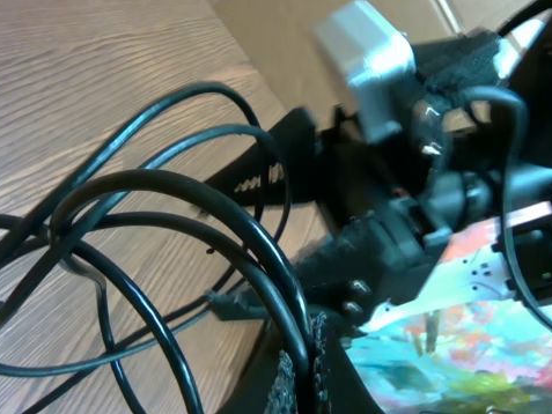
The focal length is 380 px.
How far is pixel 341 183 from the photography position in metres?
0.188

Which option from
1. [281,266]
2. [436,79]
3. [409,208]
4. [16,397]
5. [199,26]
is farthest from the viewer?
[199,26]

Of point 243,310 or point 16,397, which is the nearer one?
point 243,310

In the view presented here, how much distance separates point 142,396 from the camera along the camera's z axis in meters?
0.423

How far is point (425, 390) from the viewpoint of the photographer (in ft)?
4.622

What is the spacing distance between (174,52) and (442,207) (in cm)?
67.2

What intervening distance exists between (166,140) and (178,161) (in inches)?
1.51

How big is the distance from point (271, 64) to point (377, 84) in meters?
0.872

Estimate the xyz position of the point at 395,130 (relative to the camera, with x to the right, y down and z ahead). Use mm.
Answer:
(46, -30, 142)

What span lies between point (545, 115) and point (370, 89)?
0.091 metres

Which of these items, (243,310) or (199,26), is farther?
(199,26)

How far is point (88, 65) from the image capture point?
1.826 ft

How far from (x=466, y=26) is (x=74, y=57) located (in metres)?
0.745

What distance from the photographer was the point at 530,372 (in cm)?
120.9

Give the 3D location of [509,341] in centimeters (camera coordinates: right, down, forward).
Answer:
(76.8, 44.4, 116.6)

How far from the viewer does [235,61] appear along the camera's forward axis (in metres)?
0.886

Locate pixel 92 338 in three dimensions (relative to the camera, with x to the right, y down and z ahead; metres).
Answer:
(-0.192, 0.138, 0.410)

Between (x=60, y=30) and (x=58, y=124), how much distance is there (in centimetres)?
16.0

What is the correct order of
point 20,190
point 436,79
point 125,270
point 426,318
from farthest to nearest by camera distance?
point 426,318 → point 125,270 → point 20,190 → point 436,79

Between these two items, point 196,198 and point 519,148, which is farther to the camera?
point 519,148

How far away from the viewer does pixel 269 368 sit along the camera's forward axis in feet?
0.223

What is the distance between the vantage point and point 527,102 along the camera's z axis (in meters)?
0.160

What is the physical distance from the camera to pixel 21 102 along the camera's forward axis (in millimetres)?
460
